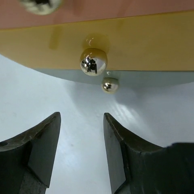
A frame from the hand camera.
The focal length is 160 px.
### Is the gold knob at (93, 61) left or right of the gripper, and by how much in millimetres?
Right 10 mm

### Along the approach axis only, how far from the fingertips to the gold knob at (93, 61) in millimetres?
15 mm

